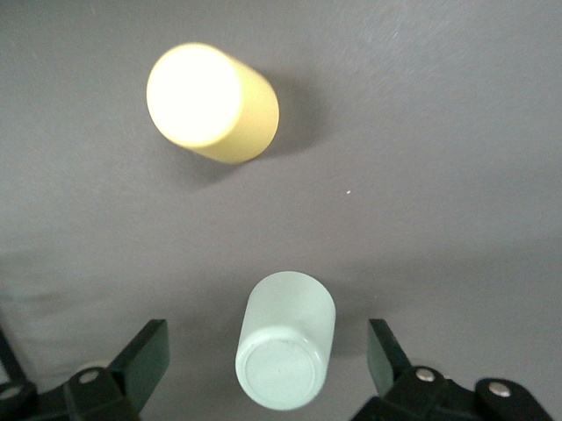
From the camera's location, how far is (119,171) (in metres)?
0.284

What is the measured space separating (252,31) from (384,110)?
0.389 ft

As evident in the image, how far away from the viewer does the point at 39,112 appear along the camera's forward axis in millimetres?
282

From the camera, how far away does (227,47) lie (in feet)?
0.863

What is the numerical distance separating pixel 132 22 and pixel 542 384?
1.469ft

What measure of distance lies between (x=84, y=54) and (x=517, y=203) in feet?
1.199

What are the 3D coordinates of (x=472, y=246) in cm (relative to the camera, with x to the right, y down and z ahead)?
(15.2, 2.7, 27.1)

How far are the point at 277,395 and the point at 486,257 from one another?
0.643 ft

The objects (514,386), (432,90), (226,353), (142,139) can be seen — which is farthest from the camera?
(226,353)

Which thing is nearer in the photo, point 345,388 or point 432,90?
point 432,90

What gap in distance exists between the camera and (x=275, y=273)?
286mm

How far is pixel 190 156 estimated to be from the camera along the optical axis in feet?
0.911

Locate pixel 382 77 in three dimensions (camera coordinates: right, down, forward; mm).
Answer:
(76, -103, 258)

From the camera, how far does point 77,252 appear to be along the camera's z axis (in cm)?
29.6

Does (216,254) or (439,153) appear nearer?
(439,153)

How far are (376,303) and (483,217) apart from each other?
0.361ft

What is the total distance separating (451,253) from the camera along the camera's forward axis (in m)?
0.273

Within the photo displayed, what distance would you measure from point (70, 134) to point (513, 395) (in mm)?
328

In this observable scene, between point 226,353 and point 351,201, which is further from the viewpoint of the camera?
point 226,353

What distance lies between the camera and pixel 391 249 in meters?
0.276

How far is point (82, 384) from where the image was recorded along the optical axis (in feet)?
0.337

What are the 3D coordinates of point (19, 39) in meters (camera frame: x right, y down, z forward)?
(-0.215, -0.140, 0.275)

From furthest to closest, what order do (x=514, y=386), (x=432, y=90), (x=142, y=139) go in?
(x=142, y=139), (x=432, y=90), (x=514, y=386)
